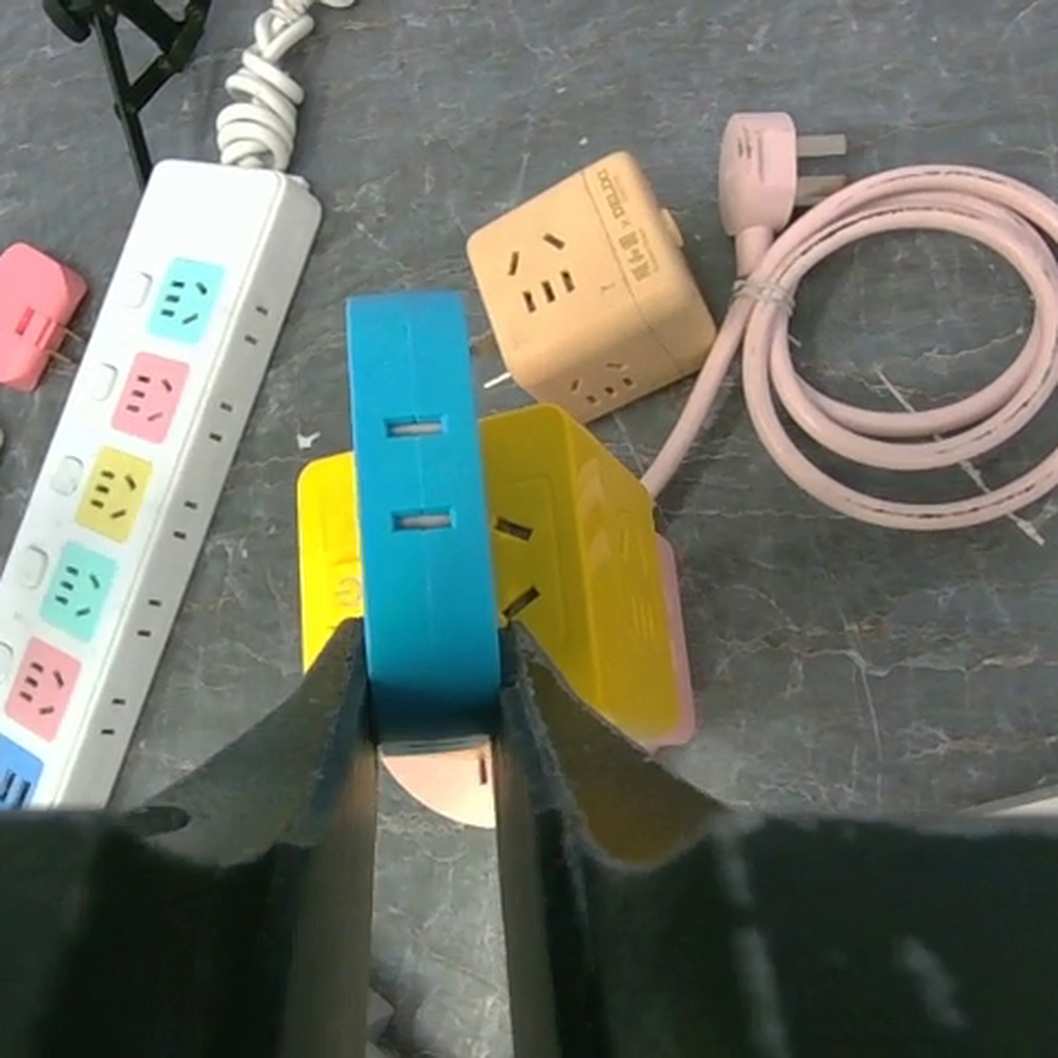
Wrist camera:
Query: How far into the scene is the beige cube socket, counting from the camera, in centimetres? Digits only.
Result: 27.7
Query: What's the 3D distance the beige cube socket @ (578, 265) to the blue plug @ (419, 508), in centimetres? Digits only.
Result: 17.0
Query: Would a 11 centimeters slot accommodate the beige cube socket widthwise?
Result: yes
